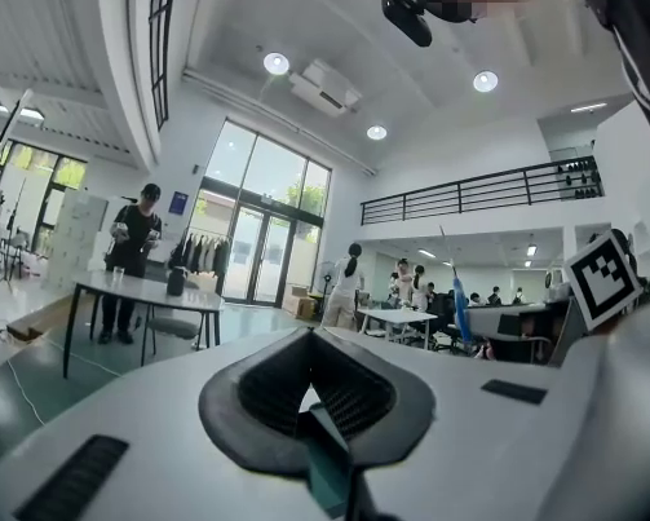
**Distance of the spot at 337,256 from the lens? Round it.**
570 cm

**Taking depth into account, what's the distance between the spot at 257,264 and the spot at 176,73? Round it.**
457 cm

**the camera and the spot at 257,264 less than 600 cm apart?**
yes

